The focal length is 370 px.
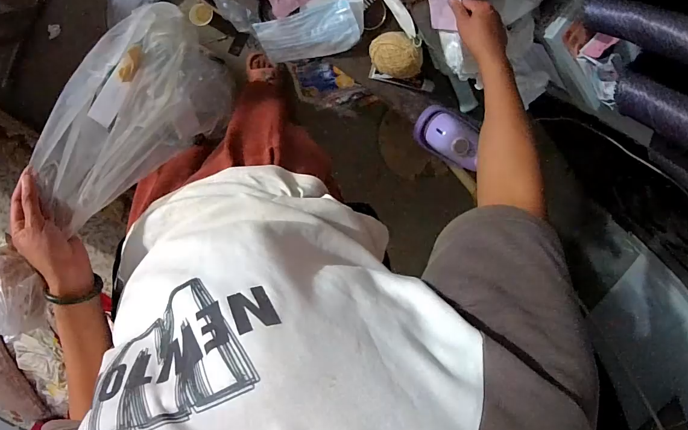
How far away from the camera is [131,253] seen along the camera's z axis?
36.8 cm

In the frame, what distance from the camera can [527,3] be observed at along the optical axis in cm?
50.0

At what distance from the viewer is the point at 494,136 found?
1.344 feet

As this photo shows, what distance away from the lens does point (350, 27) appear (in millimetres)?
576

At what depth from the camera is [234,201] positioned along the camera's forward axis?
355mm

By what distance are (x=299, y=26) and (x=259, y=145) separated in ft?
0.802

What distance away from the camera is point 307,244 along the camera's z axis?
327 mm

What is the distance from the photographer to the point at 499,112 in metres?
0.410

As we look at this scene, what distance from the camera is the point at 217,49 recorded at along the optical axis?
1094mm

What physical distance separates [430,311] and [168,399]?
16.6cm

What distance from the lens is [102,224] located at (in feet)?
3.032

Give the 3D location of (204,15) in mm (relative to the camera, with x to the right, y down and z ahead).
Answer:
(-421, -628, 979)

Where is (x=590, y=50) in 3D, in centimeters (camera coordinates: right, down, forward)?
(42.0, -26.5, 47.0)

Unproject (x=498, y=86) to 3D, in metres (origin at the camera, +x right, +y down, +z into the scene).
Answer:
(0.195, -0.155, 0.412)
